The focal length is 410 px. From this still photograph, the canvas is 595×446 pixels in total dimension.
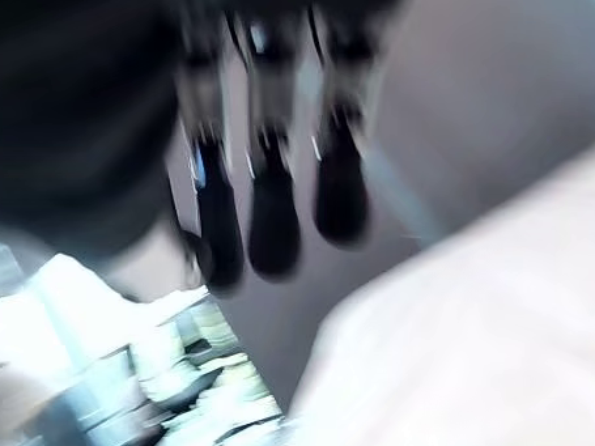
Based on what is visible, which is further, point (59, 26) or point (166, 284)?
point (166, 284)

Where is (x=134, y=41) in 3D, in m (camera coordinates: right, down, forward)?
(-0.023, -0.026, 0.055)

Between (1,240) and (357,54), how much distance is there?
12.3cm

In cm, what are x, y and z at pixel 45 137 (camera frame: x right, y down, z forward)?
(-4.1, -1.4, 6.3)

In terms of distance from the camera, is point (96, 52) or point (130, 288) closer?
point (96, 52)

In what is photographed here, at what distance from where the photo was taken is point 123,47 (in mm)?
56

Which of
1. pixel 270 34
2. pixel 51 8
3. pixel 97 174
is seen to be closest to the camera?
pixel 51 8

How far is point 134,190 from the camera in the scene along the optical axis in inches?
3.24

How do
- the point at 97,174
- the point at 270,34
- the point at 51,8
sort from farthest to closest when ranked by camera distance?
the point at 270,34 > the point at 97,174 > the point at 51,8

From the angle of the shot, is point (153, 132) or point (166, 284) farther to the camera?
point (166, 284)

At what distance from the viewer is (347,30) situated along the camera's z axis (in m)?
0.095

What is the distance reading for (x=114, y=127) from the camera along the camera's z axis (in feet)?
0.223

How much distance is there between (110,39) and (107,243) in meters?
0.090

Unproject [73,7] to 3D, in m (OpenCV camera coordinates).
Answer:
(-0.028, -0.027, 0.048)

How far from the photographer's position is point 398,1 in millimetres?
113

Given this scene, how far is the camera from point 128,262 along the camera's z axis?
150 mm

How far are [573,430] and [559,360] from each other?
31 millimetres

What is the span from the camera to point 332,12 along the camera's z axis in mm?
74

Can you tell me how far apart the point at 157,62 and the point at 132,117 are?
0.42 inches

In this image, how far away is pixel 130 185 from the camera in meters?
0.080

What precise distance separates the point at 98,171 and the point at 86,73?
0.020 m

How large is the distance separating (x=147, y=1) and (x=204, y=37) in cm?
1.9

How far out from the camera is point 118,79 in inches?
2.45
